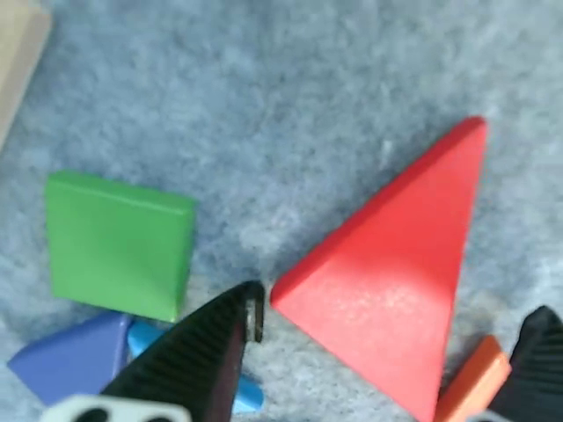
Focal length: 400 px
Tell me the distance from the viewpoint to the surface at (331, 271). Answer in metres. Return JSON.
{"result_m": 0.102}
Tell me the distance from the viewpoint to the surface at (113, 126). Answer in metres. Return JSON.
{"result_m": 0.098}
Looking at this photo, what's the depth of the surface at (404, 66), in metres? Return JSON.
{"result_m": 0.090}
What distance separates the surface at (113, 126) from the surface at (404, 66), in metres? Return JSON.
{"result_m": 0.071}
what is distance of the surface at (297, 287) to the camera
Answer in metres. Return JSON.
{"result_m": 0.104}
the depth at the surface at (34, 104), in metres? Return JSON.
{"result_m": 0.096}
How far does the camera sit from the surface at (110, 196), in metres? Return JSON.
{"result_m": 0.096}
